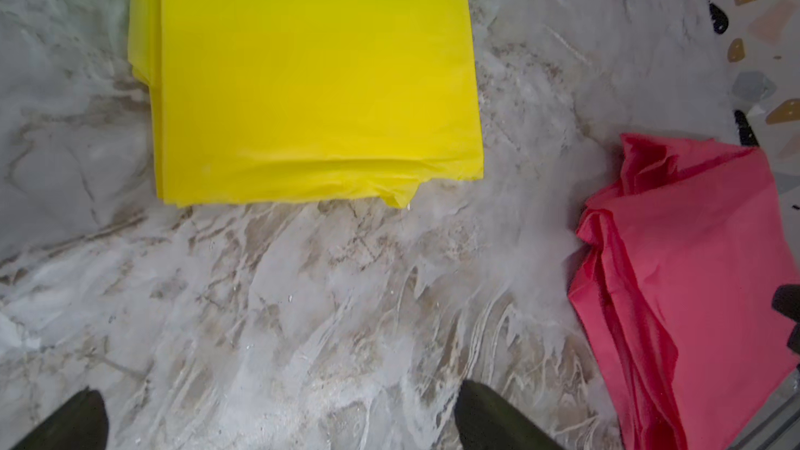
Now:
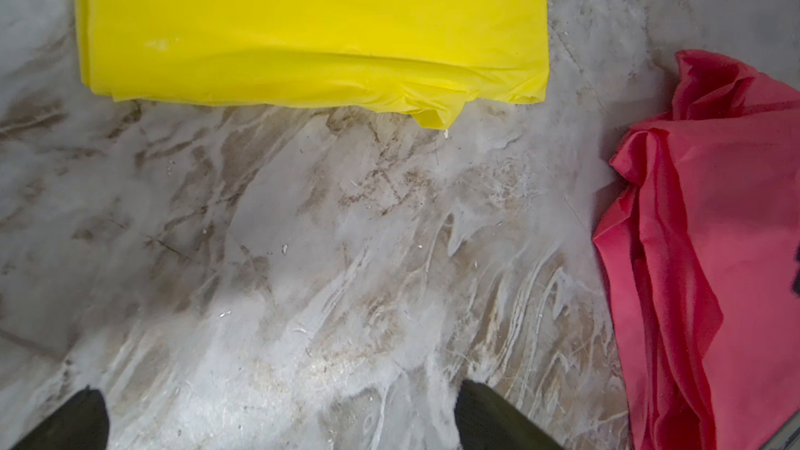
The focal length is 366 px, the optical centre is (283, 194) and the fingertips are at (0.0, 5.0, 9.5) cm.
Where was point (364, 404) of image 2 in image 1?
[353, 413]
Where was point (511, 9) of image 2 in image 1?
[449, 117]
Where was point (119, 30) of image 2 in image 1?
[181, 162]
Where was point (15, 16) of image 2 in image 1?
[116, 158]
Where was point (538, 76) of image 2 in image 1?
[473, 162]
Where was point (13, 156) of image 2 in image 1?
[115, 246]
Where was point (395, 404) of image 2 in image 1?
[377, 413]
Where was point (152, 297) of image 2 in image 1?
[200, 335]
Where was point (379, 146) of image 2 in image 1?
[357, 220]
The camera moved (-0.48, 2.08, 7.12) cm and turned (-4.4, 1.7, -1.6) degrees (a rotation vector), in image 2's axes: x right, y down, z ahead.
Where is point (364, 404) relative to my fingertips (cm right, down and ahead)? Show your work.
Match in image 1: (353, 413)
Lens distortion: small
Without the rotation = (353, 413) rotated by (4.4, -1.7, 1.6) degrees = (334, 377)
Parallax in x = 334 - 364 = -30 px
Pixels from centre = 334 - 283 = 51 px
Depth = (focal length · move right - pixels from centre · move ahead) / parallax = (366 · (-0.48) - 51 · 7.12) / (-30) = (-175.68 - 363.12) / (-30) = -538.8 / (-30) = 18.0 cm
Right of the camera ≈ 4.0 cm
Down from the camera ≈ 9.6 cm
From the fingertips = (right, down, depth) - fingertips = (4.0, 9.6, 18.0) - (0.0, 5.0, 9.5) = (4.0, 4.6, 8.5) cm
Is that point where the fingertips would close? no
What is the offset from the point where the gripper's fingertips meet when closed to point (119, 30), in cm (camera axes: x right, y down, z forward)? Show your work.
Match in image 1: (181, 162)
Lens distortion: small
Without the rotation = (181, 162) rotated by (4.4, -1.7, 1.6) degrees = (169, 130)
Parallax in y = 130 - 30 = 100 px
Pixels from centre = 130 - 194 = -64 px
Depth = (focal length · move down - pixels from centre · move ahead) / parallax = (366 · 2.08 - (-64) · 7.12) / 100 = (761.28 - (-455.68)) / 100 = 1216.96 / 100 = 12.2 cm
Right of the camera ≈ -5.5 cm
Down from the camera ≈ -5.1 cm
From the fingertips = (right, down, depth) - fingertips = (-5.5, -5.1, 12.2) - (0.0, 5.0, 9.5) = (-5.5, -10.1, 2.7) cm
Is that point where the fingertips would close? no
